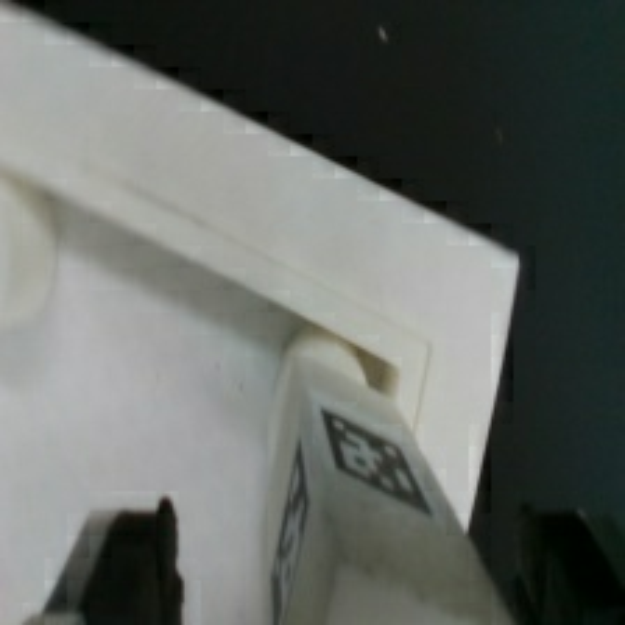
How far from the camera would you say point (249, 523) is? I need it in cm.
Depth: 16.1 cm.
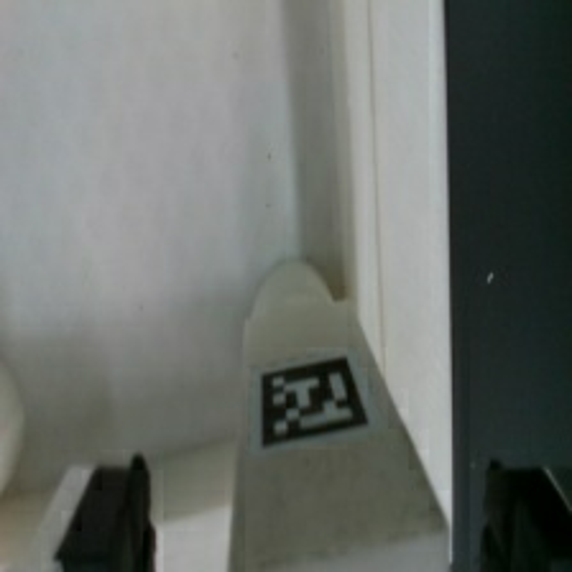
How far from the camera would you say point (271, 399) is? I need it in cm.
Depth: 8.6 cm.
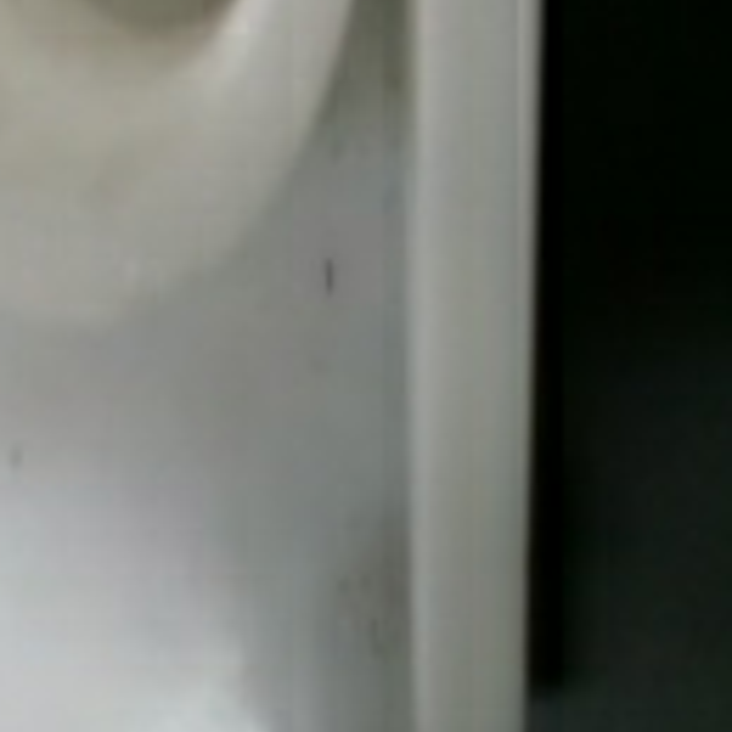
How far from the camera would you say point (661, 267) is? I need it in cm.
Depth: 8.9 cm.
